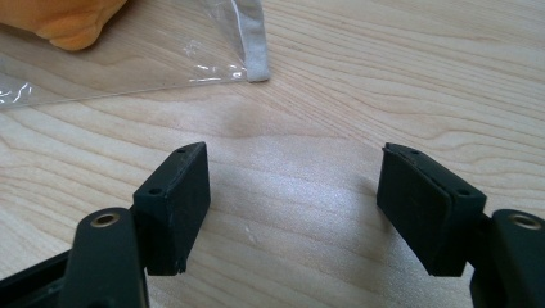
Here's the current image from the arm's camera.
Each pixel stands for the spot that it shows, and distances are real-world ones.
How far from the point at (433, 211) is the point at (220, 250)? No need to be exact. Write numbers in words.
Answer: Sixty-seven millimetres.
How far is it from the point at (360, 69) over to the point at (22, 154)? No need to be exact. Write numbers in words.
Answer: One hundred fifty-five millimetres.
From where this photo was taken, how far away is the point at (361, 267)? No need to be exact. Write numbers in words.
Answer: Ninety-five millimetres.
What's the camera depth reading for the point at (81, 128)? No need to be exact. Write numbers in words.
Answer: One hundred twenty-one millimetres.
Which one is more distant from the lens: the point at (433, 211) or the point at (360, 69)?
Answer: The point at (360, 69).
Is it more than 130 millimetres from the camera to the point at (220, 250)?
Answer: No.
